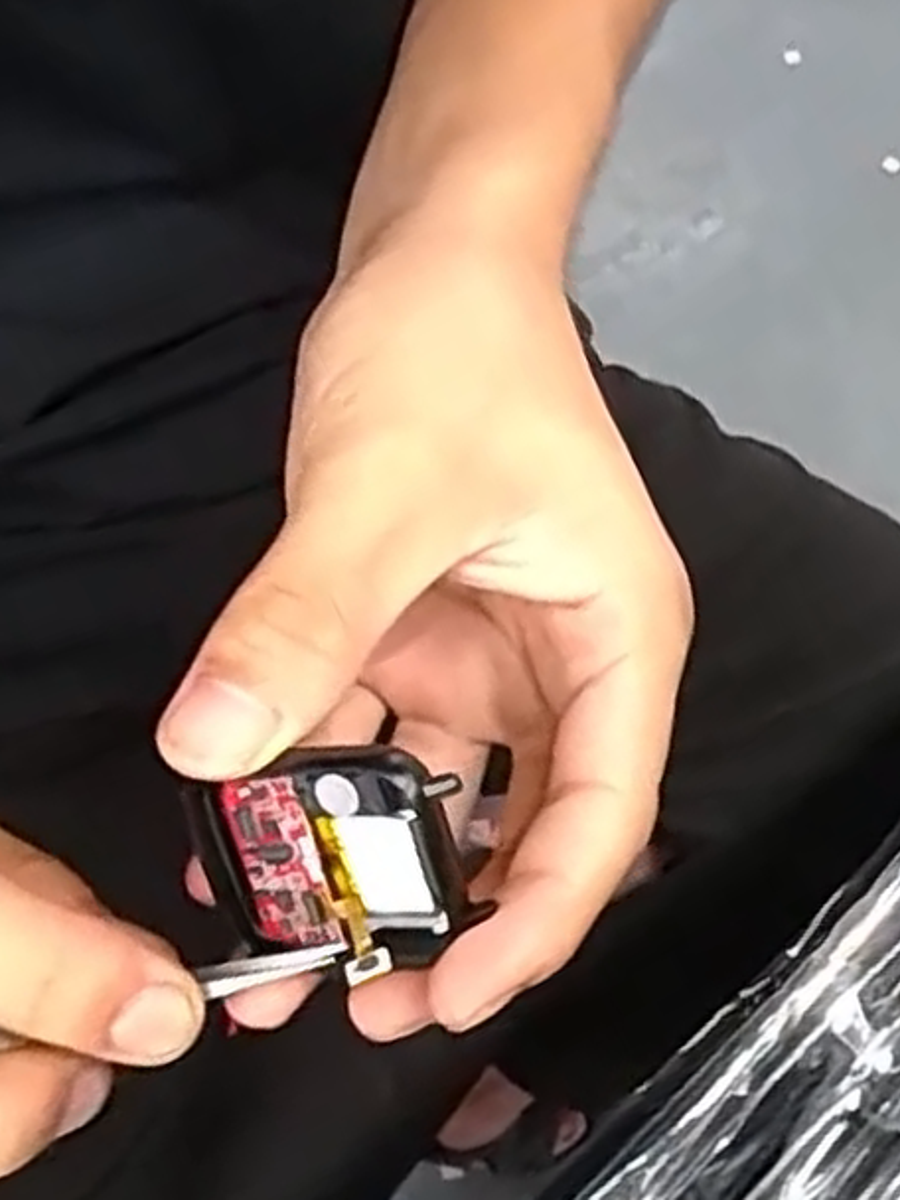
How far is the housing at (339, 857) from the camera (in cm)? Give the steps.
Endpoints: (214, 905), (494, 905)
Actual span ≈ 4.4 cm
Span in pixels = 494 - 214 = 280 px
Focal length ≈ 1260 px
Depth = focal length * actual span / span in pixels = 1260 * 4.4 / 280 = 19.8 cm
